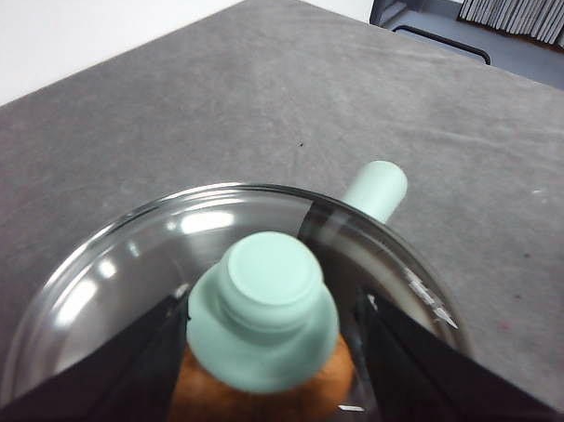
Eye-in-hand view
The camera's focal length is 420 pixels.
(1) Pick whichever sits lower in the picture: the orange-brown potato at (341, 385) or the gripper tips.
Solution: the orange-brown potato at (341, 385)
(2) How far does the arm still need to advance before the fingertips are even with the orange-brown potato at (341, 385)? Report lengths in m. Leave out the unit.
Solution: 0.008
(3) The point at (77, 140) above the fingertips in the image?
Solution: yes
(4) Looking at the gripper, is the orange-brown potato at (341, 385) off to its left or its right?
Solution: right
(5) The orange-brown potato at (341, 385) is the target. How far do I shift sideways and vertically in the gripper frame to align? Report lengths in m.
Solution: right 0.022, then down 0.038
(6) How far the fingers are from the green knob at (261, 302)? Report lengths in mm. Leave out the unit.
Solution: 8
